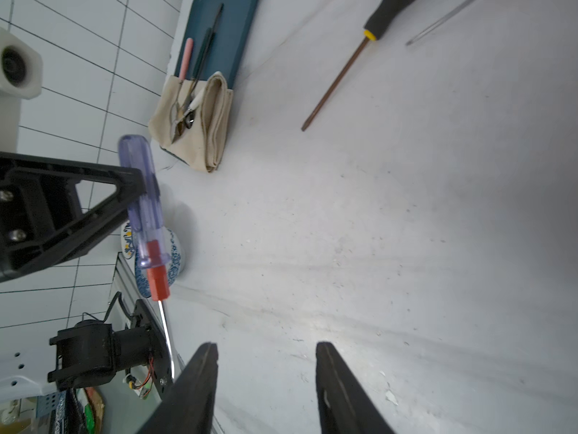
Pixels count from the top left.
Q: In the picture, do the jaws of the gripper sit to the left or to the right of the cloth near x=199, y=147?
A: right
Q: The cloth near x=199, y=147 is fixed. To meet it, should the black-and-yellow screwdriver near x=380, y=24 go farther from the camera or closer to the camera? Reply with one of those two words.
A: farther
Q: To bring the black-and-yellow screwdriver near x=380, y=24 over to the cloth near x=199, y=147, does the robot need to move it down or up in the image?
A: down
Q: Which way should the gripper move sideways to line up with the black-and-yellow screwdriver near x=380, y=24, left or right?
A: right
